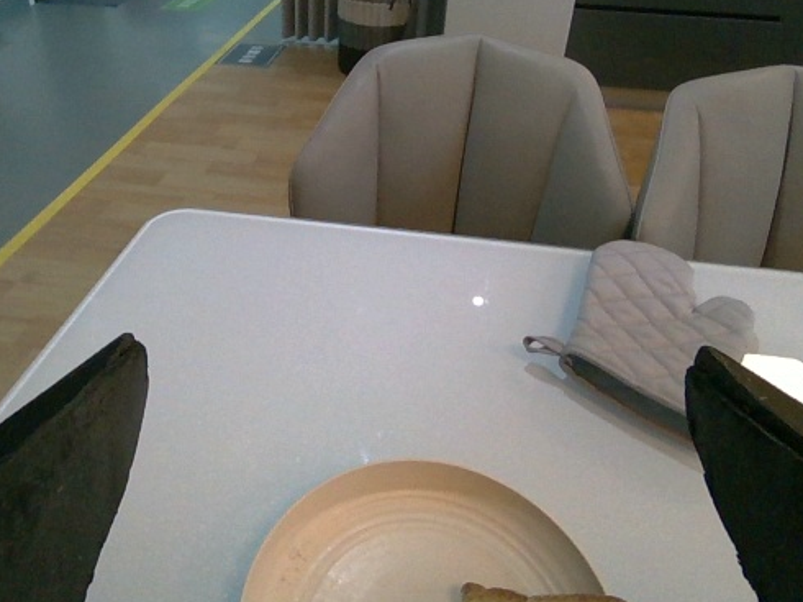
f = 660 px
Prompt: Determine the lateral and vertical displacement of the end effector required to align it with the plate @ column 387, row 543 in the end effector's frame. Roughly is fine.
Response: right by 2 cm / down by 35 cm

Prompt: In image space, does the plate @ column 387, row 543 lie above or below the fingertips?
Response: below

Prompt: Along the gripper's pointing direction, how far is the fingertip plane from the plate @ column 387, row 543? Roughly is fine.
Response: 20 cm

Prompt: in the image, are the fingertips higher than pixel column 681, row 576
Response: yes

